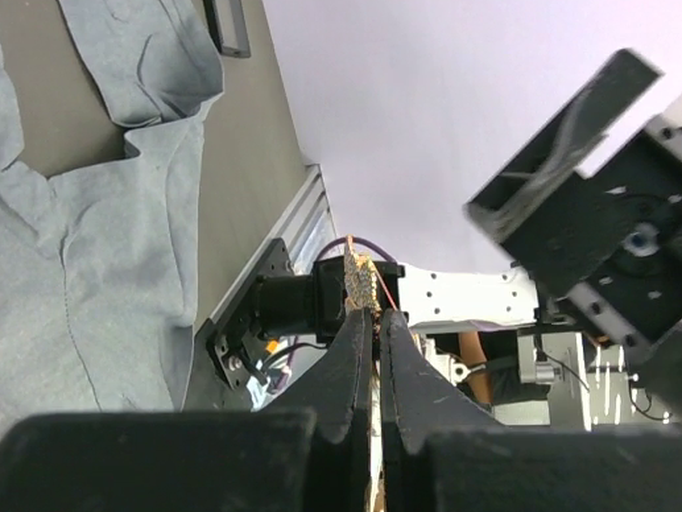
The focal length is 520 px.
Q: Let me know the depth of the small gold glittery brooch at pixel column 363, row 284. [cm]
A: 14.3
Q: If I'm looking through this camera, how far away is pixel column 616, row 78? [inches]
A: 8.4
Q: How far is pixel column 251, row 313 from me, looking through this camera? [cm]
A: 52.1
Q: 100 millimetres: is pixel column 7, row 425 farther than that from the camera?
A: Yes
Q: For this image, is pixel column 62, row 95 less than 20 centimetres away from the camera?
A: No
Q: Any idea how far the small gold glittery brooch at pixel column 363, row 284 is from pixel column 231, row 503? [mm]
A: 113
